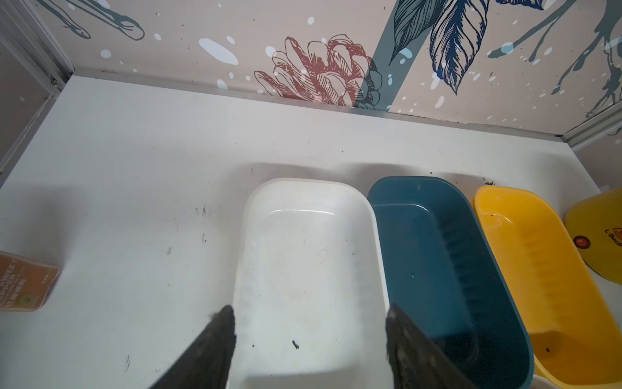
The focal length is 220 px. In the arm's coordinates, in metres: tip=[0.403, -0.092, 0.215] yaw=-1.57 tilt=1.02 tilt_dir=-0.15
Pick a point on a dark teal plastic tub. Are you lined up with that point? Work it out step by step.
Dark teal plastic tub: pixel (445, 284)
Where the gripper would land if lowered vertically: (272, 322)
Error right in the picture ≈ 0.254 m
Error up in the picture ≈ 0.046 m
Picture right, in the arm's axes = (cos(yaw), sin(yaw)) = (cos(-1.57), sin(-1.57)) = (0.001, -1.000)
Picture up, in the arm's axes = (-sin(yaw), cos(yaw)) = (1.000, 0.001)
Move = error right * picture right + error up * picture up = 0.254 * (0.001, -1.000) + 0.046 * (1.000, 0.001) = (0.046, -0.254) m
New position = tip + move = (0.403, -0.092) + (0.046, -0.254) = (0.449, -0.346) m
Distance to move = sqrt(0.046^2 + (-0.254)^2) = 0.258 m
Lined up (within 0.02 m)? 0.258 >= 0.02, so no
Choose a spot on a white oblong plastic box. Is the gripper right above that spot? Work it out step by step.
White oblong plastic box: pixel (312, 297)
Where the gripper would land if lowered vertically: (272, 322)
Error right in the picture ≈ 0.049 m
Error up in the picture ≈ 0.026 m
Picture right, in the arm's axes = (cos(yaw), sin(yaw)) = (cos(-1.57), sin(-1.57)) = (0.001, -1.000)
Picture up, in the arm's axes = (-sin(yaw), cos(yaw)) = (1.000, 0.001)
Move = error right * picture right + error up * picture up = 0.049 * (0.001, -1.000) + 0.026 * (1.000, 0.001) = (0.026, -0.049) m
New position = tip + move = (0.403, -0.092) + (0.026, -0.049) = (0.429, -0.141) m
Distance to move = sqrt(0.026^2 + (-0.049)^2) = 0.055 m
Lined up (within 0.02 m)? 0.055 >= 0.02, so no
